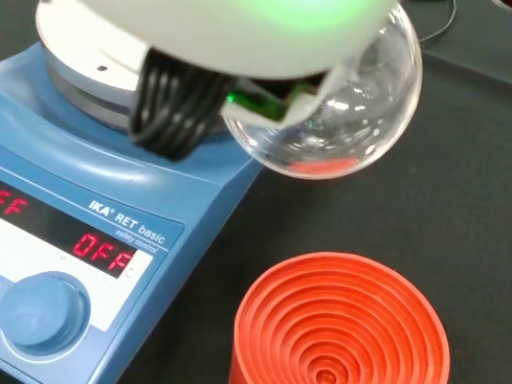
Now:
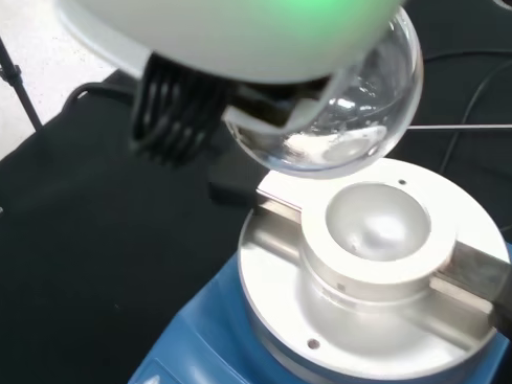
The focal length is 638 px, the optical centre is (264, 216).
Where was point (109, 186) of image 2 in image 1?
out of view
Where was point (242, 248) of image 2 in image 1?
[41, 4]
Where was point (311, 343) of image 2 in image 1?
[100, 68]
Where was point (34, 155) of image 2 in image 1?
out of view
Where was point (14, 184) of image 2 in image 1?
out of view
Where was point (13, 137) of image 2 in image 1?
out of view
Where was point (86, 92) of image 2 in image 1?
out of view
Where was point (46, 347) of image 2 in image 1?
out of view
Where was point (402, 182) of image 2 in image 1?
out of view
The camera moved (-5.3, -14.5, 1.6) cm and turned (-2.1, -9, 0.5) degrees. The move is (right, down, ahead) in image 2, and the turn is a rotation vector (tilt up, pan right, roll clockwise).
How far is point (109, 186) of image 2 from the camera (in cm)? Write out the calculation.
In image 1: out of view, so can't triangulate
Depth ≈ 50.5 cm
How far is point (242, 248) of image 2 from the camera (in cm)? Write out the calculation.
In image 1: (41, 4)
Lens distortion: small
Without the rotation = (41, 4) rotated by (2.1, 9, -0.5) degrees = (145, -11)
Shift in y = -11 − 248 = -259 px
Pixels from centre = -11 − 216 = -227 px
Depth = (focal length × move down − pixels from centre × move ahead) ÷ shift = (638 × (-14.5) − (-227) × 1.6) ÷ (-259) = (-9251 − (-363.2)) ÷ (-259) = -8887.8 ÷ (-259) = 34.3 cm
